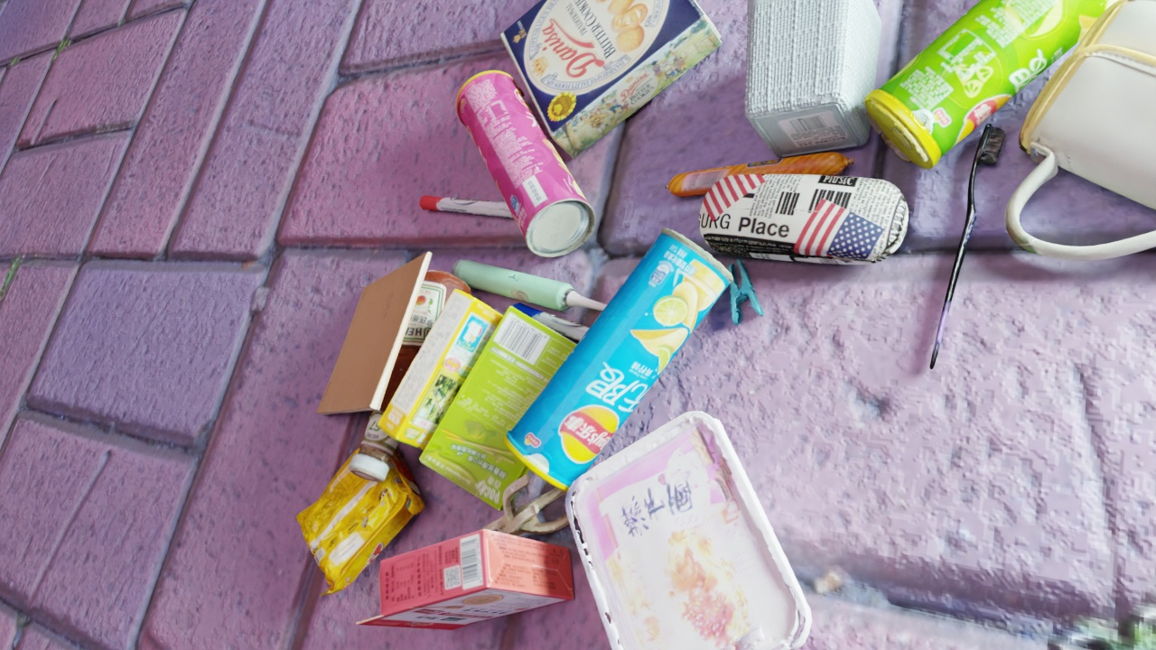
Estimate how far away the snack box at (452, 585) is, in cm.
64.3
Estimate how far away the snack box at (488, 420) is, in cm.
71.6
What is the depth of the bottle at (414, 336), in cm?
77.7
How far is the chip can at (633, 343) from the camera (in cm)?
65.1
